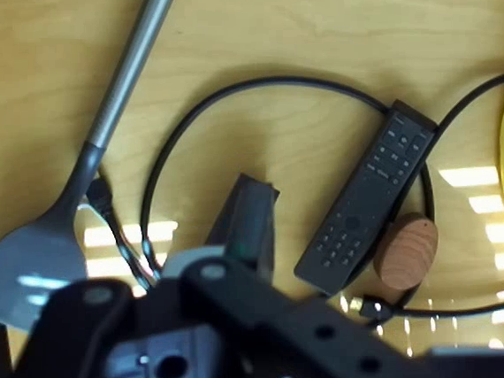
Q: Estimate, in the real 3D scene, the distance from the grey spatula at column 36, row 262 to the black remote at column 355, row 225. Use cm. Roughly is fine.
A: 27
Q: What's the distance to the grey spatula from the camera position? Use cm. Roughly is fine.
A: 54
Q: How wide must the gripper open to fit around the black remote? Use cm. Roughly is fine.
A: 5
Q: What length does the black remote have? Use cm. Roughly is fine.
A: 18
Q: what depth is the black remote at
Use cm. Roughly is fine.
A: 58
